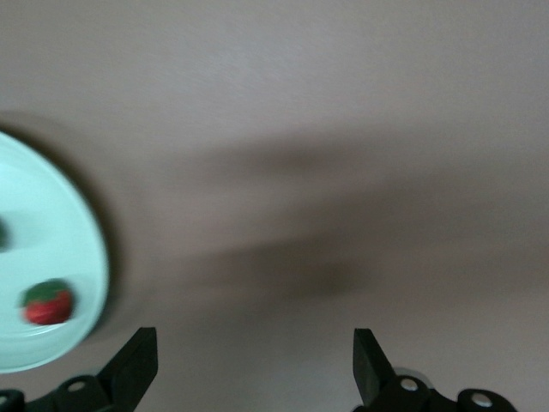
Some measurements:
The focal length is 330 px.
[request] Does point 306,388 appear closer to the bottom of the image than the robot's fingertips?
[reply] Yes
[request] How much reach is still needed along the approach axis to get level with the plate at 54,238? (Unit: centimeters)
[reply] 9.1 centimeters
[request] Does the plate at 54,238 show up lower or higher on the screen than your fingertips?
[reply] Higher
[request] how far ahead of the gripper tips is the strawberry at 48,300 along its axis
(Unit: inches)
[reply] 3.2 inches
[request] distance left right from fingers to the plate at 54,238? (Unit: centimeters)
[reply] 16.0 centimeters to the left
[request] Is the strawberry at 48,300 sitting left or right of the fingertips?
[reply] Left
